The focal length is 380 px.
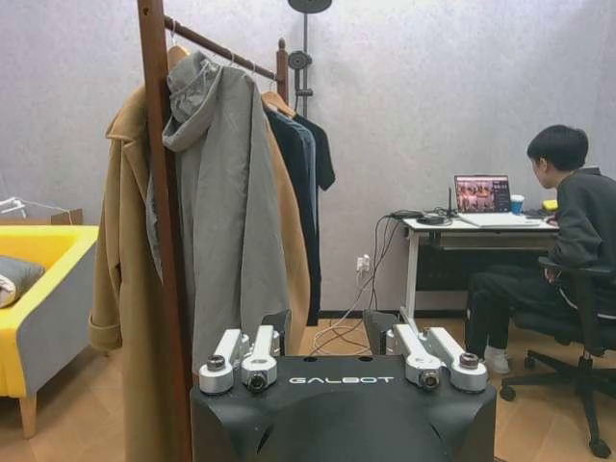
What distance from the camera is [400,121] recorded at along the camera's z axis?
240.4 cm

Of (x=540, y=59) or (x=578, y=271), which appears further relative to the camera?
(x=540, y=59)

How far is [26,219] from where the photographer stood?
2.306 m

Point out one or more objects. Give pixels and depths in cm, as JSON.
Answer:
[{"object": "garment", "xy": [292, 207], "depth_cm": 89.4}, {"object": "tan coat", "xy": [120, 241], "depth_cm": 96.9}, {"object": "grey hoodie", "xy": [227, 202], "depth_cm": 77.8}]

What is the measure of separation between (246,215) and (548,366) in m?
2.039

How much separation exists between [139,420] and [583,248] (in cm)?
156.4

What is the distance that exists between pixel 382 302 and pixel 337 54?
64.62 inches

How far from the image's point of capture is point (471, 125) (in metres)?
2.416

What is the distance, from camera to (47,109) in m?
2.343

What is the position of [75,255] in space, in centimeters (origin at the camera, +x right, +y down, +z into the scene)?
(-113.5, 10.0, 182.8)

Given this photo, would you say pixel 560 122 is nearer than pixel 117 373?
No

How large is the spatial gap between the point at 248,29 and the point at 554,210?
7.265 feet

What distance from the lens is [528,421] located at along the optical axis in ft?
5.453

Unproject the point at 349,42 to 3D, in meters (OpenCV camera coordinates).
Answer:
(0.242, -1.167, 2.302)

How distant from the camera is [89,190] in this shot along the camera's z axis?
2.451 m

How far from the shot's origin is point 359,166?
96.69 inches

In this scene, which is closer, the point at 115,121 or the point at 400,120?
the point at 115,121

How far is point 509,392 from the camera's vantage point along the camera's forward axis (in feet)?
5.852
